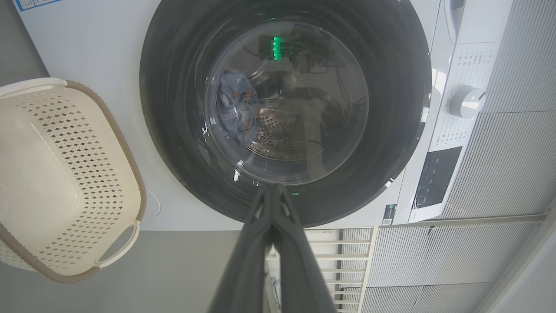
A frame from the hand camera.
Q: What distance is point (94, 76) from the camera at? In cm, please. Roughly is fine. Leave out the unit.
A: 38
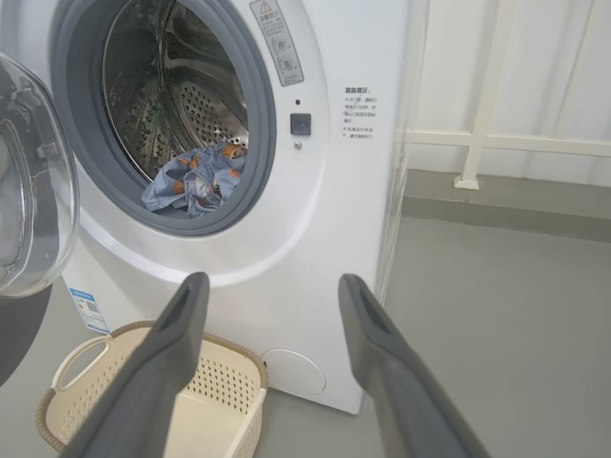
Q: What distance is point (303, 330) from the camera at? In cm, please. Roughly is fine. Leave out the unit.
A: 50
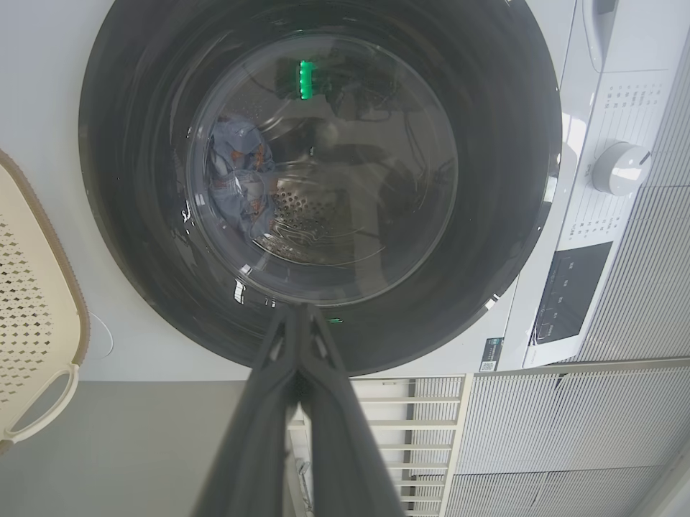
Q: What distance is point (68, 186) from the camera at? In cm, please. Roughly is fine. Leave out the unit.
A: 38
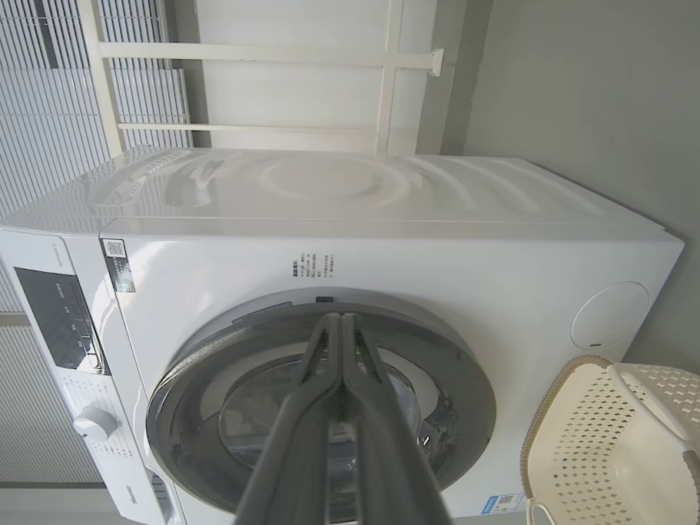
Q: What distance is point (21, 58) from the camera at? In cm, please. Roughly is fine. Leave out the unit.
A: 115
